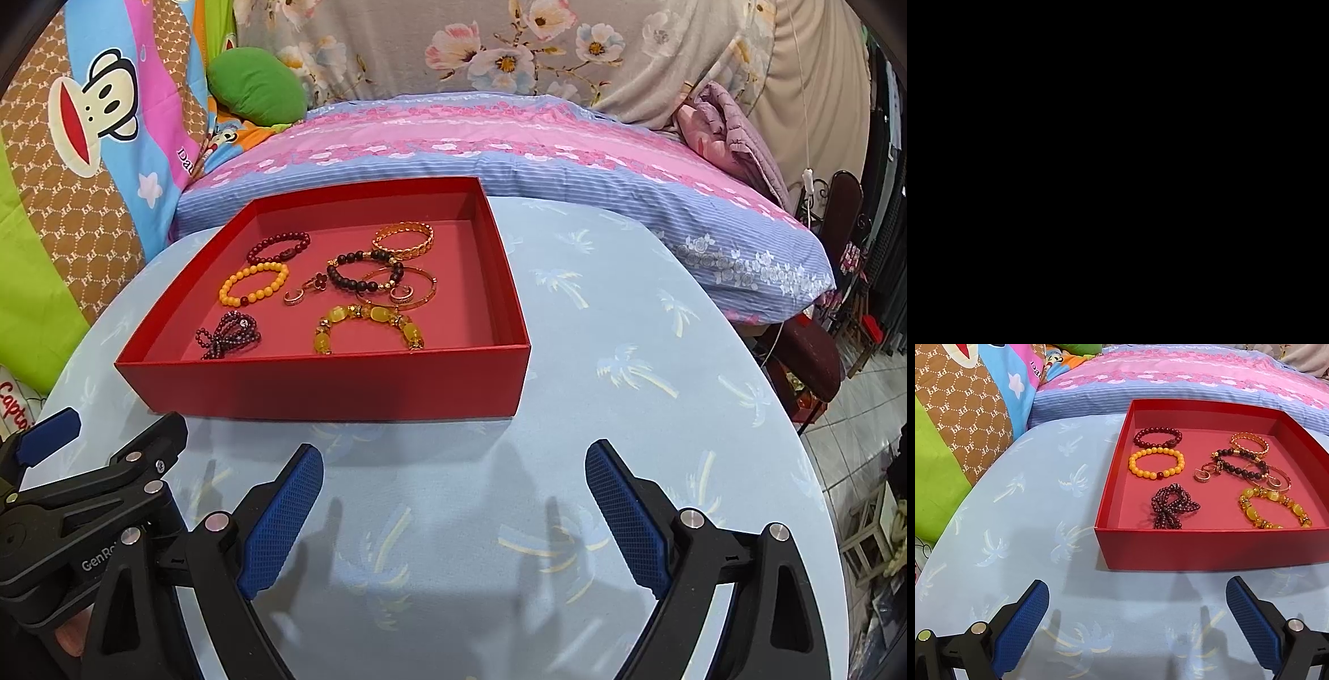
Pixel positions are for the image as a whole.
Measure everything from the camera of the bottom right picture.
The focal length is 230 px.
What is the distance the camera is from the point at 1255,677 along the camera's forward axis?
9.5cm

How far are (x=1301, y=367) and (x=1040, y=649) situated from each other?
1416 mm

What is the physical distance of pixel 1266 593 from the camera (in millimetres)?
133

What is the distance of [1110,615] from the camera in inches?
5.60

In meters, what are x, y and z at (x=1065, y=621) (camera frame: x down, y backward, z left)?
(0.077, -0.141, 0.040)

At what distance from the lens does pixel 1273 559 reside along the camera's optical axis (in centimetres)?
13.4

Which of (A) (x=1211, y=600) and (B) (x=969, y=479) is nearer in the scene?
(A) (x=1211, y=600)

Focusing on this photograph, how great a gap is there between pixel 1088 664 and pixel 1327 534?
0.607ft

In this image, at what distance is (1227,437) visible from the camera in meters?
0.286

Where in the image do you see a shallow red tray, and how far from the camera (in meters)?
(1227,545), 0.126 meters

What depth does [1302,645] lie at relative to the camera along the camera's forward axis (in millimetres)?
44

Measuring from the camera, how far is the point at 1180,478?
0.231m

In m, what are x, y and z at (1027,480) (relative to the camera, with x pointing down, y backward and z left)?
(-0.040, -0.265, 0.120)

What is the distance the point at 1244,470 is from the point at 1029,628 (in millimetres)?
238

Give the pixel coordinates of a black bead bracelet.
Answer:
[1239, 462]

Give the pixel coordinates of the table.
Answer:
[1025,504]

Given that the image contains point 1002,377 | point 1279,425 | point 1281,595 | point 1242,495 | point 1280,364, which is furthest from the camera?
point 1280,364

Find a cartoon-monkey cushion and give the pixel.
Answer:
[916, 386]

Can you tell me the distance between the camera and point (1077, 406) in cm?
42.3

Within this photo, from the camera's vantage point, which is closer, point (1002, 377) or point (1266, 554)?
point (1266, 554)

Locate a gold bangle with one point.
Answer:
[1249, 442]

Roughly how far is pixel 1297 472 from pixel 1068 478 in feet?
0.942

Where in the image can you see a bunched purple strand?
(1174, 511)
